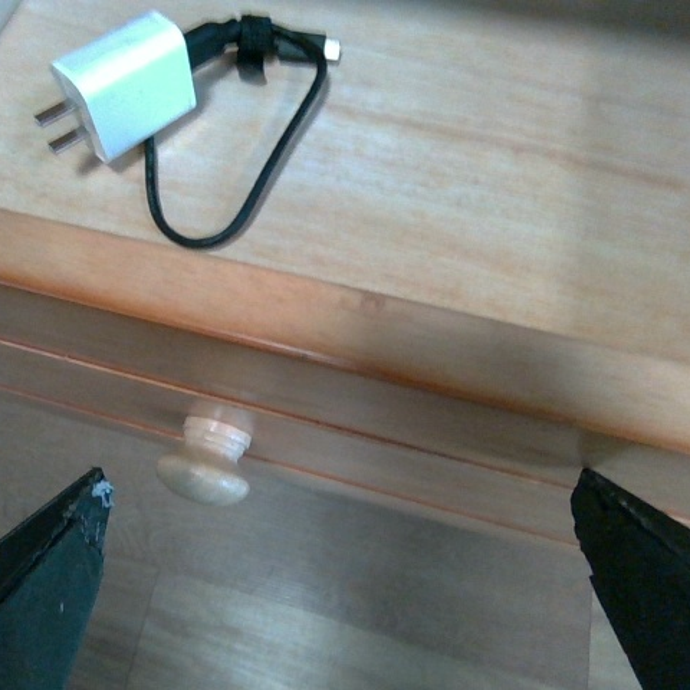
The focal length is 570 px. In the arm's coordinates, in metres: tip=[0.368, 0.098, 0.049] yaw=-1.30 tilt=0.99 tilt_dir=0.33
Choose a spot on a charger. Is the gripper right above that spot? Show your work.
Charger: pixel (127, 84)
Spot straight below the gripper: (325, 600)
Error right in the picture ≈ -0.070 m
Error up in the picture ≈ 0.151 m
Picture right, in the arm's axes = (cos(yaw), sin(yaw)) = (cos(-1.30), sin(-1.30)) = (0.267, -0.964)
Picture up, in the arm's axes = (-sin(yaw), cos(yaw)) = (0.964, 0.267)
Move = error right × picture right + error up × picture up = -0.070 × (0.267, -0.964) + 0.151 × (0.964, 0.267) = (0.127, 0.108) m
Goal = tip + move = (0.368, 0.098) + (0.127, 0.108) = (0.495, 0.206) m
Length of the move = √(0.127² + 0.108²) = 0.167 m
Lined up (within 0.02 m)? 0.167 ≥ 0.02, so no
